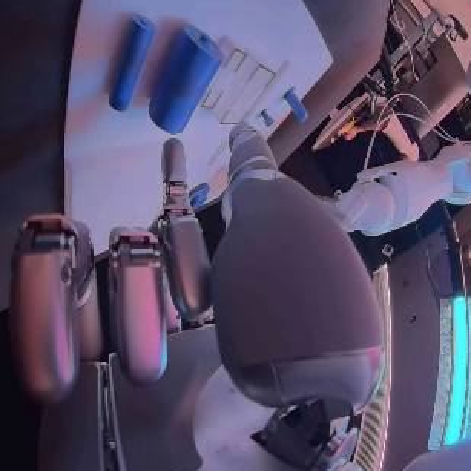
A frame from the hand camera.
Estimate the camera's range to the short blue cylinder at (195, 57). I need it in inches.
4.4
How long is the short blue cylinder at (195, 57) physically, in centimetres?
5.9
